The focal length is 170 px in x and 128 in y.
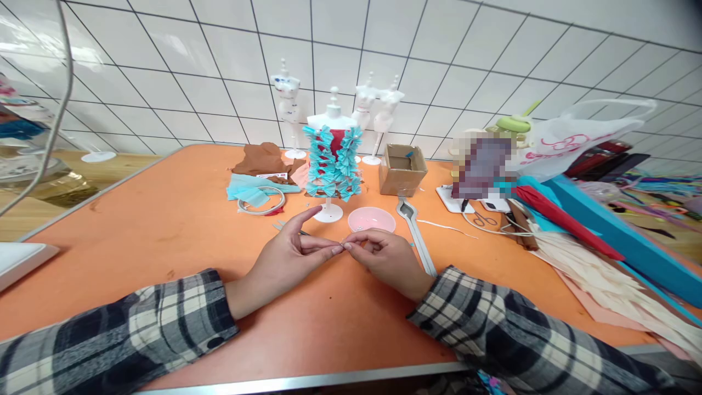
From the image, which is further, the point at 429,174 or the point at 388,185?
the point at 429,174

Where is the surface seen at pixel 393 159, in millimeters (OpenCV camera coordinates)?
(101, -147, 476)

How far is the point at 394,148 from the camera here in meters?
0.450

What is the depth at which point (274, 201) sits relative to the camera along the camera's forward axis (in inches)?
14.50

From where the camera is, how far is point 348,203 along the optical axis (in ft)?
1.288

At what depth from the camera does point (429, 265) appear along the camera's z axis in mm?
295

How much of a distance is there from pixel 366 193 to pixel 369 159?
0.627 feet

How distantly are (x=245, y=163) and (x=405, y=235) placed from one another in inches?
17.12

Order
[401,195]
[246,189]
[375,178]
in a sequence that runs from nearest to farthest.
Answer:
[246,189] < [401,195] < [375,178]

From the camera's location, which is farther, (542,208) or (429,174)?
(429,174)

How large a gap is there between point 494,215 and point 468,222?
0.096 m

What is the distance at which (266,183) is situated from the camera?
0.371 meters

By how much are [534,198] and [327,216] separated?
462 mm

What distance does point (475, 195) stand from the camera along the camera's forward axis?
39.5 centimetres

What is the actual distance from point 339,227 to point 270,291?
0.178 m

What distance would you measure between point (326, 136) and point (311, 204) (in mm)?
229

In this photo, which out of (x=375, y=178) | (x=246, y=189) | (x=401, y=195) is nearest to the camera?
(x=246, y=189)

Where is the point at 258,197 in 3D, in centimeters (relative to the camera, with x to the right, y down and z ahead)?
(-20.5, -0.6, 35.4)

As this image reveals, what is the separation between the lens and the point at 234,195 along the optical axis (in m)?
0.349

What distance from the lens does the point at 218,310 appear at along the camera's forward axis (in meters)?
0.163

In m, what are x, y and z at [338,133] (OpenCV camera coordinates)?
(-0.021, -0.096, 0.186)

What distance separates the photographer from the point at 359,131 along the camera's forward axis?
0.203 meters
